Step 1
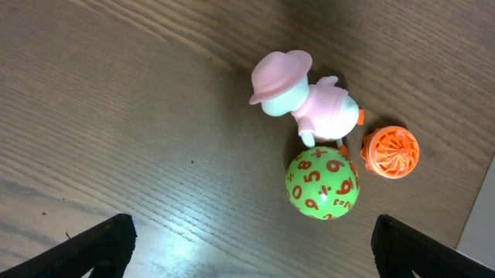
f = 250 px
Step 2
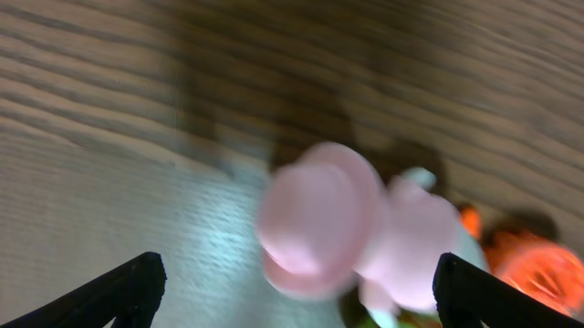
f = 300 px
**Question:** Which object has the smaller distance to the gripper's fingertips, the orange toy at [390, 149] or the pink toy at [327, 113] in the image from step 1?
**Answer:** The pink toy.

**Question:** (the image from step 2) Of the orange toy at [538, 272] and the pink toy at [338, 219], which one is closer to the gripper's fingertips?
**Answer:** The pink toy.

